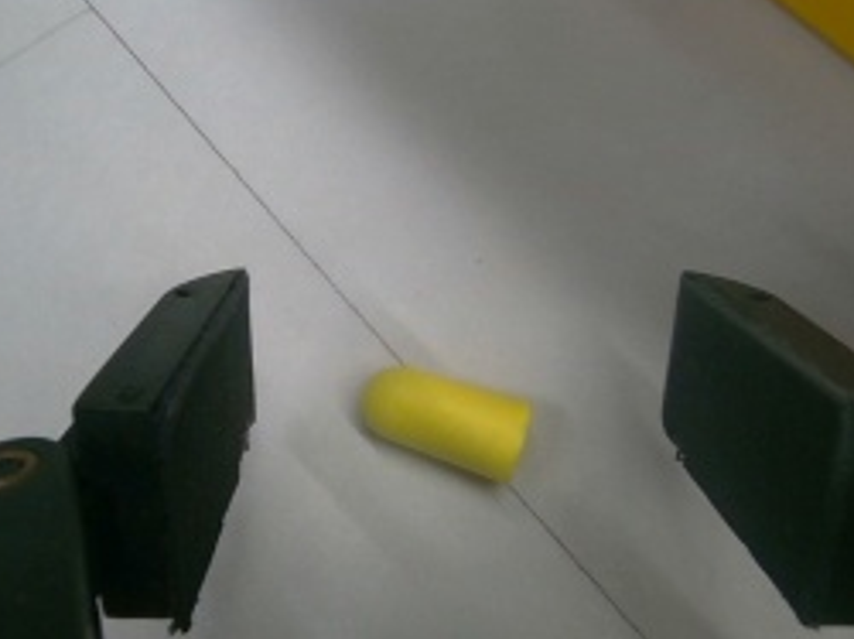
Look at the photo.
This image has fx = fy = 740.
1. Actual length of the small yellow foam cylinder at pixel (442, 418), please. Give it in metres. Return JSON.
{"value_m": 0.024}
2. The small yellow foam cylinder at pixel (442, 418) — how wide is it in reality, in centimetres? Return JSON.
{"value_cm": 1.1}
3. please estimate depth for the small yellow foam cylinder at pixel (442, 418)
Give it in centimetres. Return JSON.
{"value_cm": 10.6}
